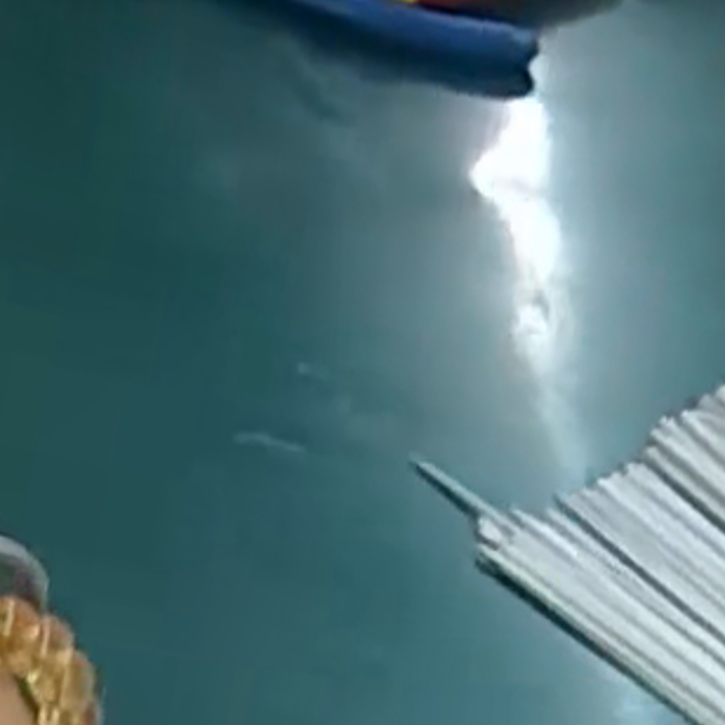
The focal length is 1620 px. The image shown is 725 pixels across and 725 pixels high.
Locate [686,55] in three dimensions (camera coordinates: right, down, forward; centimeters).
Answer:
(8.7, -8.2, 44.0)

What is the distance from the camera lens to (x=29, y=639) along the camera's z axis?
0.200 metres

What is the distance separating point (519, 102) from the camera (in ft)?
1.404

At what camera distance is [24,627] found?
19.8 centimetres

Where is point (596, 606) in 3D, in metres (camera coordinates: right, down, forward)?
(0.043, 0.044, 0.291)

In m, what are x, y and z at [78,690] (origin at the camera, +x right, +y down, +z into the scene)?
(-0.037, 0.043, 0.210)

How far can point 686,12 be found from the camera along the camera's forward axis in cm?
44.7

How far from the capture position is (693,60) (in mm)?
437

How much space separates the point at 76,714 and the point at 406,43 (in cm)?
26.7

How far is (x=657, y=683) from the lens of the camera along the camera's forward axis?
28.2 centimetres

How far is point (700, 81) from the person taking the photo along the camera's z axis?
1.415 ft

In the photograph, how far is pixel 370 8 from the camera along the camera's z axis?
0.448 metres

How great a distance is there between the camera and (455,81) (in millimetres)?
432
